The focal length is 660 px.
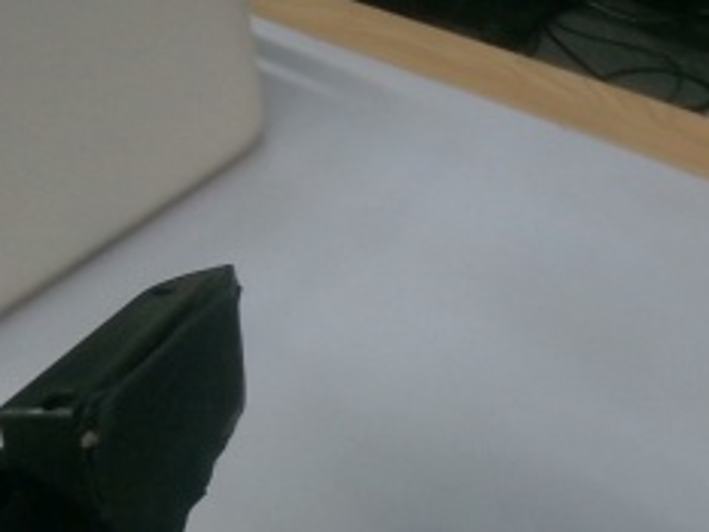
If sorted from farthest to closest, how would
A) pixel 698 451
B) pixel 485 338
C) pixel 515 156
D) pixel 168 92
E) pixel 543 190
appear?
pixel 515 156, pixel 543 190, pixel 168 92, pixel 485 338, pixel 698 451

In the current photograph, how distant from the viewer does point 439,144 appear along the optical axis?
0.393m

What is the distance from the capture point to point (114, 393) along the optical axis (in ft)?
0.219

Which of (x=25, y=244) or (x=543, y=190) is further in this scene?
(x=543, y=190)

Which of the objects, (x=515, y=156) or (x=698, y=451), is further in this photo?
(x=515, y=156)

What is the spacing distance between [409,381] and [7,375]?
0.552 ft

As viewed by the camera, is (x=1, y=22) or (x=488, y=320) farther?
(x=488, y=320)

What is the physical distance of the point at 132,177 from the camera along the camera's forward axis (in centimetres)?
33.4

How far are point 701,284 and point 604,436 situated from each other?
0.104 metres

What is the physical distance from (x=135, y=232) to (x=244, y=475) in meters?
0.156

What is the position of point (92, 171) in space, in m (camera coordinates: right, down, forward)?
(-0.115, -0.042, 0.315)

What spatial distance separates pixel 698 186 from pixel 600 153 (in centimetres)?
5.9

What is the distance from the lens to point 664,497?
231 millimetres

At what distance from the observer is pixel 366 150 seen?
0.394 meters

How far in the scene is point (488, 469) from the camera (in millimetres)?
247

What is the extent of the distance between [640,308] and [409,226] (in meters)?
0.123

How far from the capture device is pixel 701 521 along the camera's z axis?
22.4 cm

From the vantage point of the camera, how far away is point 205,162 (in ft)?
1.207

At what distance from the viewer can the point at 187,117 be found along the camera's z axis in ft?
1.124

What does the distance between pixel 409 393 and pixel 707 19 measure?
189.6 centimetres

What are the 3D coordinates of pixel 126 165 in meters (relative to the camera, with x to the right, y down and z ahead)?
(-0.105, -0.047, 0.328)

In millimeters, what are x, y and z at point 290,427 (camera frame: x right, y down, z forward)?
(-24, 64, 269)

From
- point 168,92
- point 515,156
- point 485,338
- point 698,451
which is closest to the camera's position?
point 698,451
